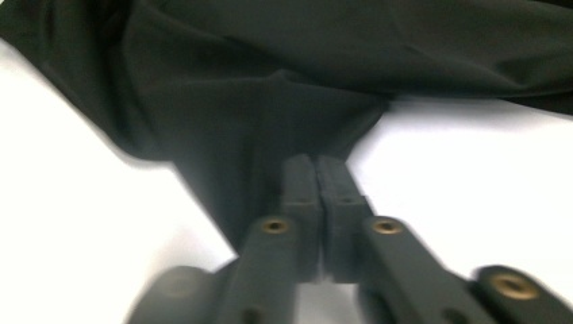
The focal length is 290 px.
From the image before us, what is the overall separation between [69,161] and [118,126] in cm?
3.3

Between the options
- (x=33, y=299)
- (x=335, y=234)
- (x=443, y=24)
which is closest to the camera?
(x=335, y=234)

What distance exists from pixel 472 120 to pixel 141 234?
0.133 meters

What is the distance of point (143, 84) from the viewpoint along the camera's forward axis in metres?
0.134

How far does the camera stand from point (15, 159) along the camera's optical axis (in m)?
0.136

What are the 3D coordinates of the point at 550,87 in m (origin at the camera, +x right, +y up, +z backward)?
(0.103, 0.029, -0.114)

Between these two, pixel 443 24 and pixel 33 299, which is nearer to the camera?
pixel 33 299

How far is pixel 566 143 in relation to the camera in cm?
12.0

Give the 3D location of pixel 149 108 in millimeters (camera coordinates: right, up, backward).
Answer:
(-58, 23, -125)

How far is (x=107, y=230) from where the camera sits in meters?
0.116

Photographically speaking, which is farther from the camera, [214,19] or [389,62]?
[214,19]

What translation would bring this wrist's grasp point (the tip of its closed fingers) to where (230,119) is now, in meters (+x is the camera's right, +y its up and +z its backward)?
(-0.032, 0.024, -0.011)

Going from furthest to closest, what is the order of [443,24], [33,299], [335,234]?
[443,24]
[33,299]
[335,234]

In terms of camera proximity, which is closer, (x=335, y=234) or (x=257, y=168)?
(x=335, y=234)

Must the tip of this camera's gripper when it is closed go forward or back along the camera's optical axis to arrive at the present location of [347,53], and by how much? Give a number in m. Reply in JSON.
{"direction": "forward", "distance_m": 0.026}

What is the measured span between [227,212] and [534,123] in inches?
4.59

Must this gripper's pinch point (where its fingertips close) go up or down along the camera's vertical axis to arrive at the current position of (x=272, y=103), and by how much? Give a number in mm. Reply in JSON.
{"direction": "up", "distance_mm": 31}

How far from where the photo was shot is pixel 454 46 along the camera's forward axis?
5.35 inches

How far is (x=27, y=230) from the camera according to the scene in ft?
0.391

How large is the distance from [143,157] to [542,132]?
150mm

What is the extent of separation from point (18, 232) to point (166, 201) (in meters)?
0.065

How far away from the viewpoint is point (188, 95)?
12.7 centimetres

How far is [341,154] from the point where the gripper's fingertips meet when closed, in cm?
1.6

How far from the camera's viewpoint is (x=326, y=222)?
77 mm

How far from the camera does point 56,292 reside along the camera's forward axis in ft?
0.348

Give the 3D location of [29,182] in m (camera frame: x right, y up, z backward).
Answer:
(-0.115, -0.010, -0.130)

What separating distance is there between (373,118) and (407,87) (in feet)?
0.085
